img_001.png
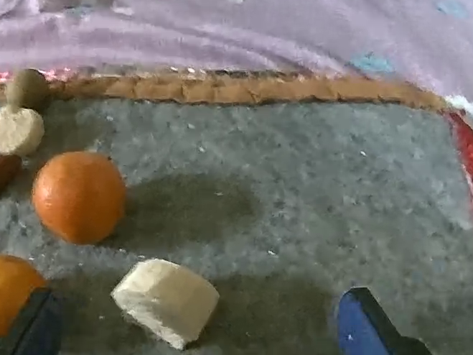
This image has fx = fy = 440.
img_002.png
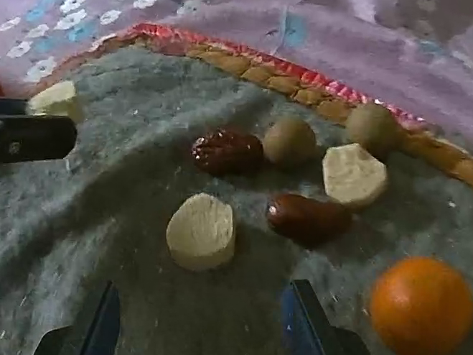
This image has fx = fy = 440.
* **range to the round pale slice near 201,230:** 16 cm
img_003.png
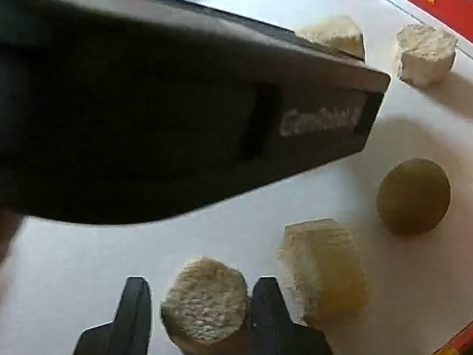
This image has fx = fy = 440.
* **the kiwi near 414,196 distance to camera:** 12 cm
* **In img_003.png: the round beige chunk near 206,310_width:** 3 cm
